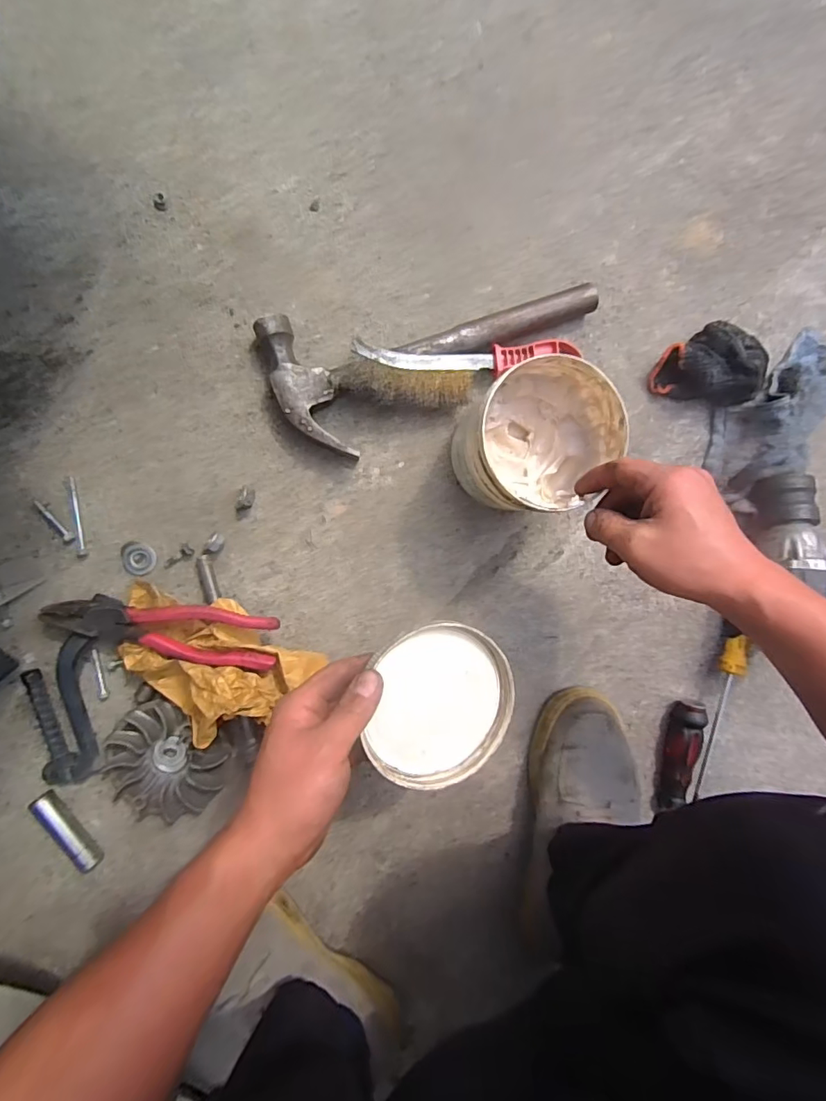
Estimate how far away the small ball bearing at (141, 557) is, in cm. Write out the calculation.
Opposite edges: (120, 559), (157, 559)
Actual span across the view ≈ 3.4 cm
Span in pixels = 157 - 120 = 37 px
Focal length ≈ 520 px
Depth = focal length · actual span / span in pixels = 520 · 3.4 / 37 = 47.8 cm
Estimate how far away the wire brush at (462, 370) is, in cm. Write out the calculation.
Opposite edges: (351, 360), (580, 358)
Actual span across the view ≈ 21.9 cm
Span in pixels = √((580 - 351)² + (360 - 358)²) = 229 px
Depth = focal length · actual span / span in pixels = 520 · 21.9 / 229 = 49.7 cm
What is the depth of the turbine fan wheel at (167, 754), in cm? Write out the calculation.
Opposite edges: (112, 731), (212, 800)
Actual span across the view ≈ 11.3 cm
Span in pixels = √((212 - 112)² + (800 - 731)²) = 121 px
Depth = focal length · actual span / span in pixels = 520 · 11.3 / 121 = 48.6 cm
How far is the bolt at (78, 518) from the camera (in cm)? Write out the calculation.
Opposite edges: (69, 477), (83, 558)
Actual span across the view ≈ 7.5 cm
Span in pixels = √((83 - 69)² + (558 - 477)²) = 82 px
Depth = focal length · actual span / span in pixels = 520 · 7.5 / 82 = 47.6 cm
